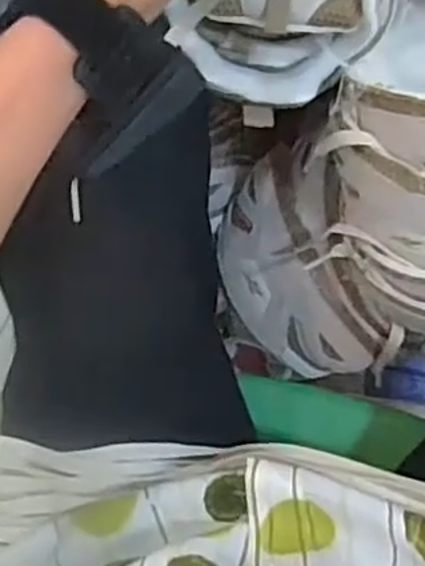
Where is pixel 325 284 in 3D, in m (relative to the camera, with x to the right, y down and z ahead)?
(0.069, 0.000, 0.501)

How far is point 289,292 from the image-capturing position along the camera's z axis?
51.0cm

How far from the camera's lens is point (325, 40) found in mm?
428

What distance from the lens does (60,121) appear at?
293 millimetres

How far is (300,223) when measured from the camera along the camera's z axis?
1.632 ft

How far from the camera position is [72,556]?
1.229 feet

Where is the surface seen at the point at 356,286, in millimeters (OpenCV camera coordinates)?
(87, 1, 498)

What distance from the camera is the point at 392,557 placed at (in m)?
0.362

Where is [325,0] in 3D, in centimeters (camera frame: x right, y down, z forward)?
(5.4, -13.6, 38.4)

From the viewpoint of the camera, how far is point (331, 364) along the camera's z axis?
1.746 feet

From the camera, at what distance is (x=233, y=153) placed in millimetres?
578

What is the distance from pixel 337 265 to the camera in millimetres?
495
